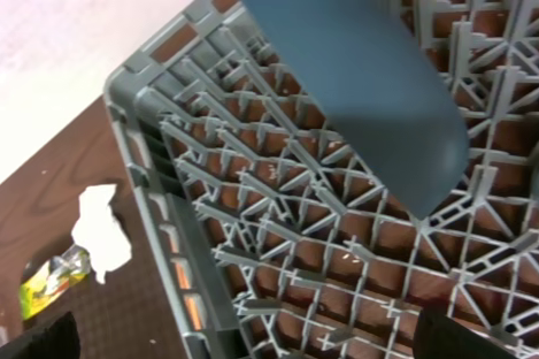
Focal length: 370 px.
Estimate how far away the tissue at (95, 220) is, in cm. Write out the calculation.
True size ~ 12.0 cm
Opposite edges: (87, 187), (109, 270)
Apparent size = sqrt((109 - 87)**2 + (270 - 187)**2) = 86 px
Depth = focal length * true size / apparent size = 370 * 12.0 / 86 = 51.6 cm
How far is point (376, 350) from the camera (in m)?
0.337
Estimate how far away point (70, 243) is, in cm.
54.3
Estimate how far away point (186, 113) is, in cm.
48.8
